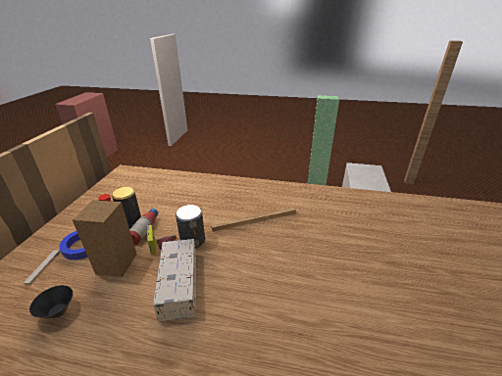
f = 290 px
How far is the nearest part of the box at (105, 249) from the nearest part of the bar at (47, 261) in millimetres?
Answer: 145 mm
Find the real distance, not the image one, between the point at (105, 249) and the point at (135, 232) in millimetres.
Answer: 139 mm
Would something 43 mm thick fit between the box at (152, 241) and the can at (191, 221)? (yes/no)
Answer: yes
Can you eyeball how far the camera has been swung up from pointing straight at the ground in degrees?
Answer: 58 deg
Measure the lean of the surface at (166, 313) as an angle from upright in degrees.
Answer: 0 deg
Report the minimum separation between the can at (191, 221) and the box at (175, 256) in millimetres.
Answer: 23 mm
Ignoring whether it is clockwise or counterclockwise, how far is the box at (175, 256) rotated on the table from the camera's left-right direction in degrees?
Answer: 81 deg
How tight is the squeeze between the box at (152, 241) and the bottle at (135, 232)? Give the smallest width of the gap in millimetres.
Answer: 13 mm
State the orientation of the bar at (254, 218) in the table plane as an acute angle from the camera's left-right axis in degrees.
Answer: 18 deg
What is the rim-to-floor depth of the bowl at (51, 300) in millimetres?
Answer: 36 mm
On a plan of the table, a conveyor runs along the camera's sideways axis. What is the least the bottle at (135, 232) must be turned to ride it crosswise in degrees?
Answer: 13 deg
